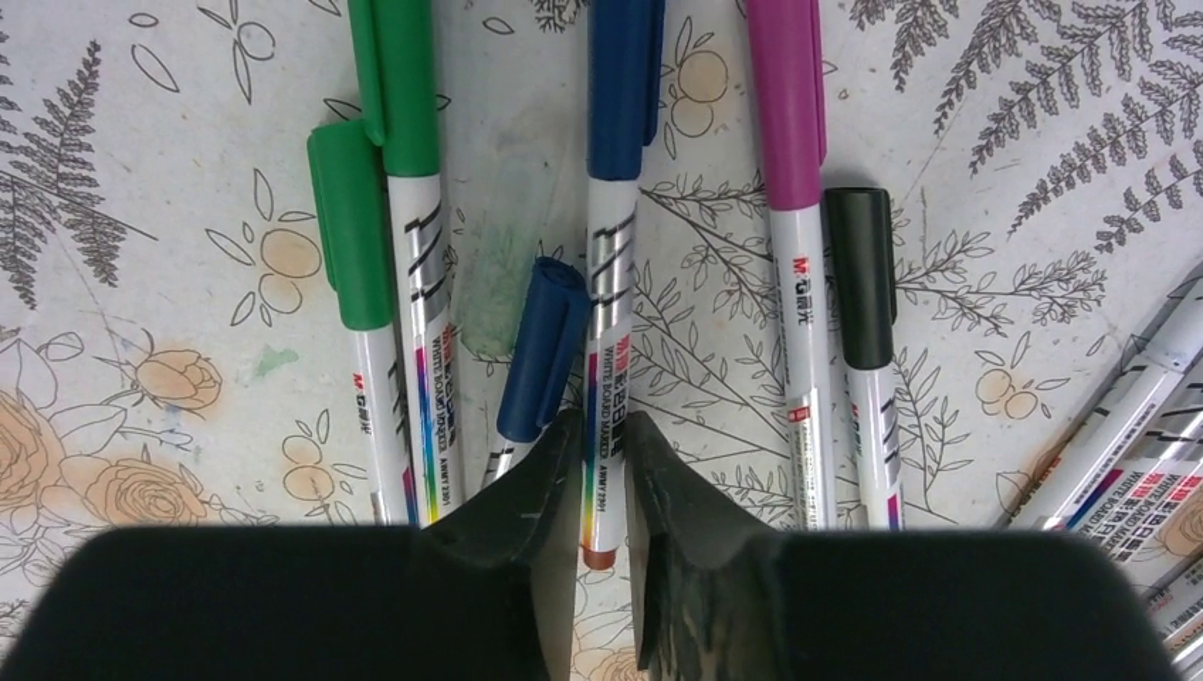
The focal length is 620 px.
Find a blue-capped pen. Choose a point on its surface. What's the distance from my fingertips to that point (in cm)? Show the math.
Where the fingertips would meet: pixel (604, 423), depth ≈ 14.9 cm
Blue-capped pen: pixel (558, 294), depth ≈ 12.7 cm
Ahead = object depth − fingertip depth = 12.7 − 14.9 = -2.2 cm
Right of the fingertips ≈ -0.9 cm
Down from the fingertips ≈ -2.9 cm
Straight-line distance = √(ahead² + right² + down²) = √((-2.2)² + (-0.9)² + (-2.9)²) = 3.7 cm
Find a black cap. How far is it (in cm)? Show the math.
Position in the image: (858, 205)
Edges: (836, 281), (893, 273)
Size in pixels = √((893 − 836)² + (281 − 273)²) = 58 px
Real size ≈ 1.2 cm
Distance = focal length × real size ÷ size in pixels = 620 × 1.2 ÷ 58 = 12.8 cm
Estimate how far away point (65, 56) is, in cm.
11.5
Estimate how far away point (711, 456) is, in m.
0.158
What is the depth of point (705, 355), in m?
0.146
